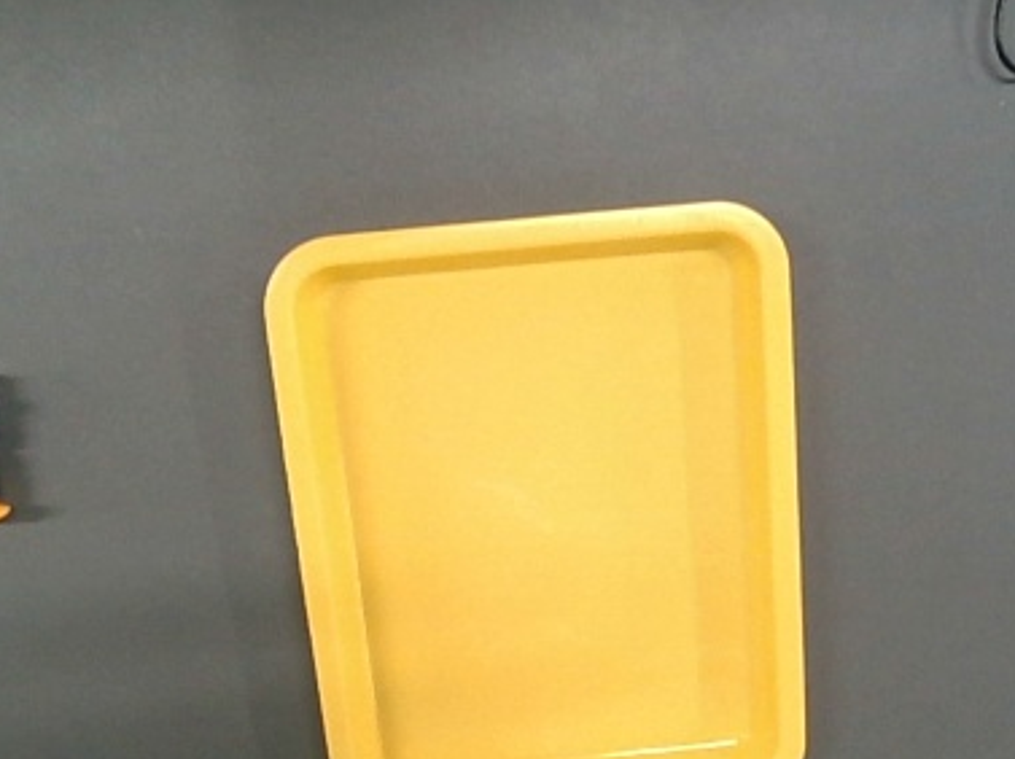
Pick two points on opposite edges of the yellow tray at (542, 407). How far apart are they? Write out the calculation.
Actual size ≈ 26.3 cm
Opposite edges: (301, 543), (794, 498)
Apparent size = √((794 − 301)² + (543 − 498)²) = 495 px
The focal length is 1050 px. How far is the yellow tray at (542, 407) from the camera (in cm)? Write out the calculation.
Depth = focal length × actual size / apparent size = 1050 × 26.3 / 495 = 55.8 cm
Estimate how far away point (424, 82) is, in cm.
53.1
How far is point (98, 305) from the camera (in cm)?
55.1
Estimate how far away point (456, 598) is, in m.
0.588
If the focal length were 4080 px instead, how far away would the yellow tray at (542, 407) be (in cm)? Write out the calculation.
Depth = focal length × actual size / apparent size = 4080 × 26.3 / 495 = 216.8 cm
